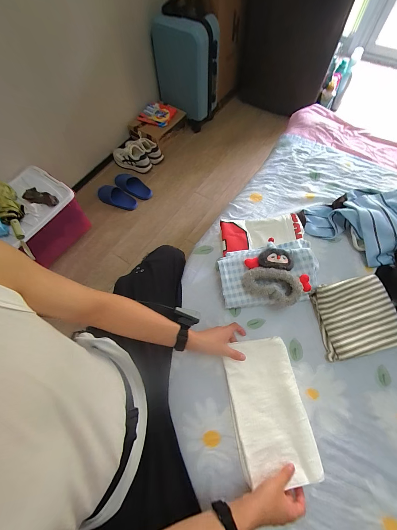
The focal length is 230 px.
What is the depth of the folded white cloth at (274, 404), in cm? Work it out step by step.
Opposite edges: (248, 340), (289, 489)
Real span parallel to the image plane ≈ 37.3 cm
Apparent span = √((289 − 248)² + (489 − 340)²) = 155 px
Depth = focal length × real span / apparent span = 230 × 37.3 / 155 = 55.3 cm
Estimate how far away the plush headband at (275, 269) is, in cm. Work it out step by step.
Opposite edges: (245, 267), (317, 267)
Real span parallel to the image plane ≈ 19.9 cm
Apparent span = 317 − 245 = 72 px
Depth = focal length × real span / apparent span = 230 × 19.9 / 72 = 63.6 cm
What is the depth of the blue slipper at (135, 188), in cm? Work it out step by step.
Opposite edges: (116, 176), (151, 197)
Real span parallel to the image plane ≈ 24.9 cm
Apparent span = √((151 − 116)² + (197 − 176)²) = 41 px
Depth = focal length × real span / apparent span = 230 × 24.9 / 41 = 139.7 cm
